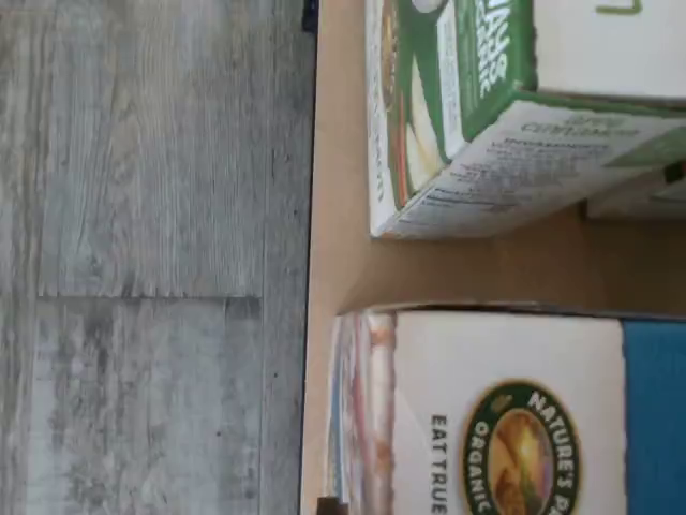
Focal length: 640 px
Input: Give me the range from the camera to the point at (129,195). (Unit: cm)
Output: 39.5 centimeters
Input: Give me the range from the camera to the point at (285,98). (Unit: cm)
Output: 40.9 centimeters
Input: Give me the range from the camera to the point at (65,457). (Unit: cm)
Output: 37.6 centimeters
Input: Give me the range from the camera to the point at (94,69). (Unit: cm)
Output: 40.2 centimeters
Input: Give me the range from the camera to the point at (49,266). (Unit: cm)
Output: 38.7 centimeters
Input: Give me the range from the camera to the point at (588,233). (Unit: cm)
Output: 33.0 centimeters
